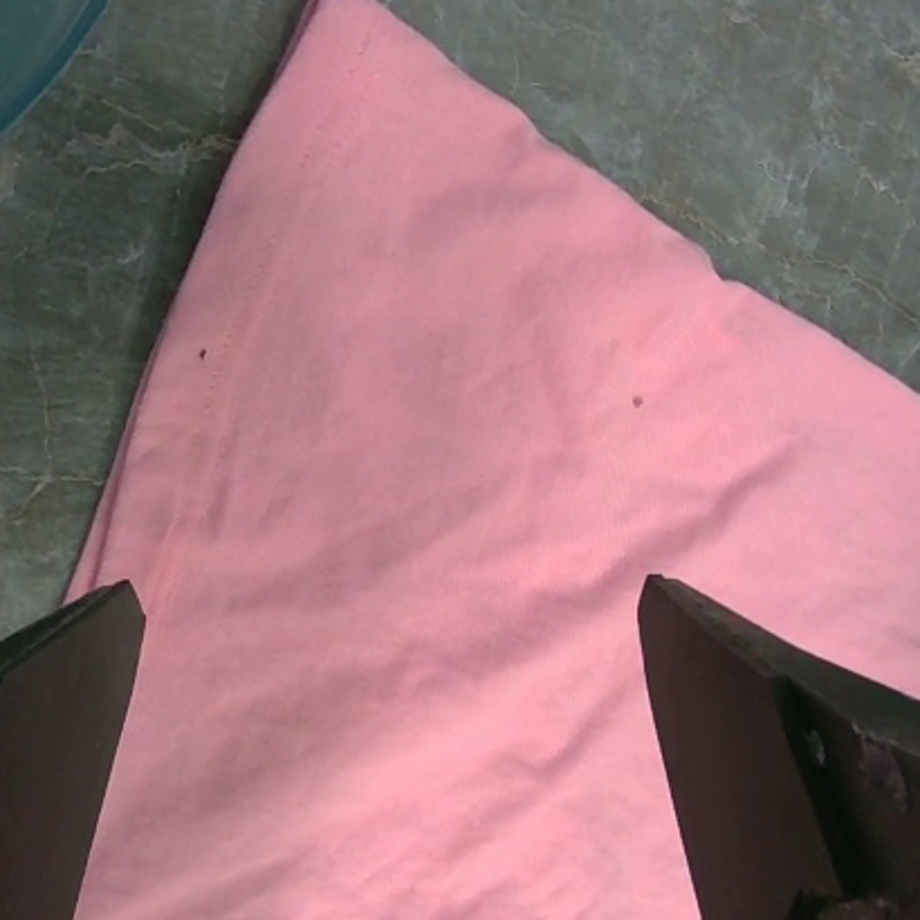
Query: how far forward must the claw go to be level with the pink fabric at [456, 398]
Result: In the pointing direction, the distance still to close between the jaws and the pink fabric at [456, 398] is 86 mm.
